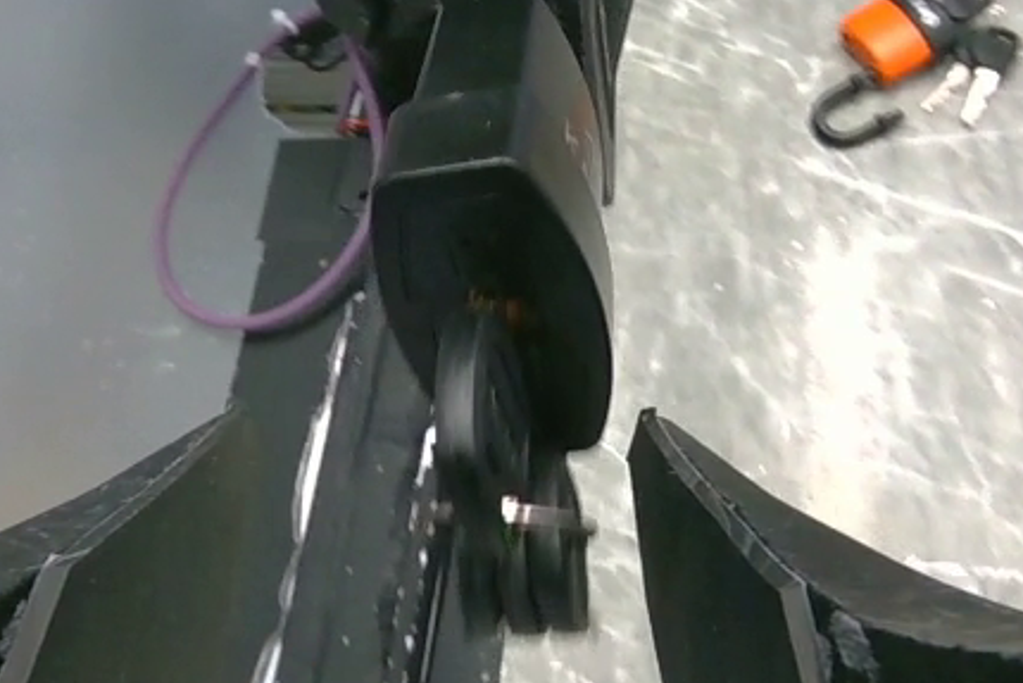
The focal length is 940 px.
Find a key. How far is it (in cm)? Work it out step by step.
Pixel: (990, 44)
Opposite edges: (986, 107), (996, 27)
Apparent size = √((996 − 986)² + (107 − 27)²) = 81 px
True size ≈ 4.2 cm
Depth = focal length × true size / apparent size = 940 × 4.2 / 81 = 48.7 cm
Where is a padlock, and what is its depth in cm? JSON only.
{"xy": [900, 32], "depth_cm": 47.4}
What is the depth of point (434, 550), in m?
0.438
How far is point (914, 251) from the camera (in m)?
0.450
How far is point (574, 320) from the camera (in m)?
0.123
